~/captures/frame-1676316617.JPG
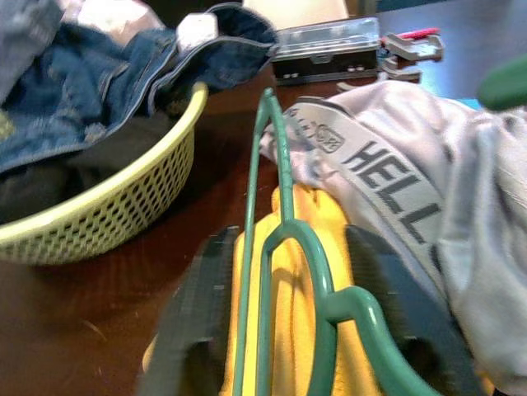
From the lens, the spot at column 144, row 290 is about 11.0 inches away.
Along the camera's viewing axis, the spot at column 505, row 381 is 4.6 inches out.
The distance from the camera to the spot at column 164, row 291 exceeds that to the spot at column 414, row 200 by 4.5 inches.
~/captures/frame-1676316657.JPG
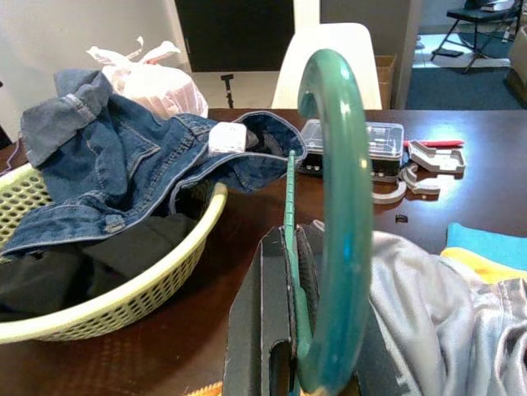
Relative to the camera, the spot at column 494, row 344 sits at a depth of 6.8 inches.
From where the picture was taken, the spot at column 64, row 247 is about 11.7 inches away.
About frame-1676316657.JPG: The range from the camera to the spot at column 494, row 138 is 20.9 inches.
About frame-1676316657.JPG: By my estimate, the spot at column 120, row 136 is 16.0 inches from the camera.
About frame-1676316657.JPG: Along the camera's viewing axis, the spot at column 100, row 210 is 13.0 inches out.
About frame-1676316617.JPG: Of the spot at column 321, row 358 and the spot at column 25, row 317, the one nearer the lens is the spot at column 321, row 358.
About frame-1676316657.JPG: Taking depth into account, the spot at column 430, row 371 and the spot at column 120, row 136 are 15.0 inches apart.
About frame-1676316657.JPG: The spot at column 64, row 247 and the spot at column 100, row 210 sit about 1.9 inches from each other.
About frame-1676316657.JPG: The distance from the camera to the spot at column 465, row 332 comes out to 7.3 inches.
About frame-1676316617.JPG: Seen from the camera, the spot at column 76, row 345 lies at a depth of 10.1 inches.
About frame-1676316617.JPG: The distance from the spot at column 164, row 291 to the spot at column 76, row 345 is 2.9 inches.
